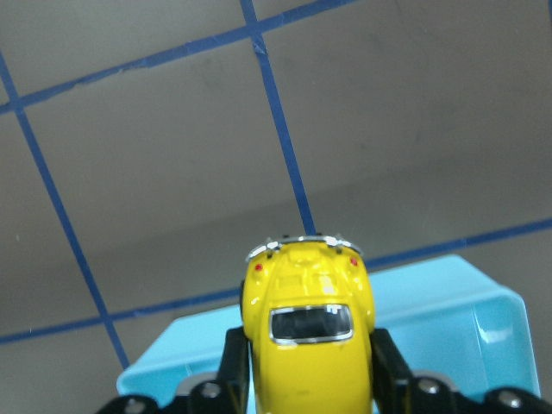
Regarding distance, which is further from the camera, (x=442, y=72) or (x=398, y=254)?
(x=398, y=254)

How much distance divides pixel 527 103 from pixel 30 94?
451 millimetres

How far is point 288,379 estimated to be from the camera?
13.2 cm

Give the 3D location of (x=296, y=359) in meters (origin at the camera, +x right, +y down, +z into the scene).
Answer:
(0.006, 0.050, 0.133)

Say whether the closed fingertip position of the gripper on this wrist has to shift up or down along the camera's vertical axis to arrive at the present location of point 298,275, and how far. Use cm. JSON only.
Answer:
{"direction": "up", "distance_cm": 3.2}

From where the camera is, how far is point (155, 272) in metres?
0.416

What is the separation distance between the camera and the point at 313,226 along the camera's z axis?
1.263ft

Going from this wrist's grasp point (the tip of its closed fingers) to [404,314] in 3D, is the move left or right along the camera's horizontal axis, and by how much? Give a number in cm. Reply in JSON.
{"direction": "right", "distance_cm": 8.1}

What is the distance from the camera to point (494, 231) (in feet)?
1.204

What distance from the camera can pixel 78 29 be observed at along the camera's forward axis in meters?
0.364

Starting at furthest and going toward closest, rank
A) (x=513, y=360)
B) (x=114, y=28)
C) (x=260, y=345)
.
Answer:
(x=114, y=28) > (x=513, y=360) > (x=260, y=345)

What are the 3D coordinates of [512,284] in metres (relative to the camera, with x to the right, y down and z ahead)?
(0.221, 0.073, 0.377)

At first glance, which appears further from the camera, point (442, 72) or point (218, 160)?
point (218, 160)

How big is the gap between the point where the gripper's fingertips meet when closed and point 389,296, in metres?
0.191

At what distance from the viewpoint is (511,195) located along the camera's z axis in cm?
35.8

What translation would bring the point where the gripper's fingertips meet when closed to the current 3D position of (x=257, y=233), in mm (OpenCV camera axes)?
(-32, -32, 233)

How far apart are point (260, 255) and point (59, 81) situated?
32.4 centimetres

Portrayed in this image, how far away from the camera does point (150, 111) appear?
1.230 ft

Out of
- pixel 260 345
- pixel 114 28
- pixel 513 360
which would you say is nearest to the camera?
pixel 260 345

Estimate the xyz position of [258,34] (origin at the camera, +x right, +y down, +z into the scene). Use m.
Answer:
(-0.017, -0.150, 0.348)

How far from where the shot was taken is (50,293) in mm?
437

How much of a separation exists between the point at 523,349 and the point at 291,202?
22.3 centimetres

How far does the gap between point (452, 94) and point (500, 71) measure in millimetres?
42

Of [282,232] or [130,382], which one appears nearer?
[130,382]

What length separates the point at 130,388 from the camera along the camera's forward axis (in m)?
0.336

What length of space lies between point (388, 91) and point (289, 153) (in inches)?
4.01

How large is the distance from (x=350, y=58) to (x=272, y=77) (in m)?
0.069
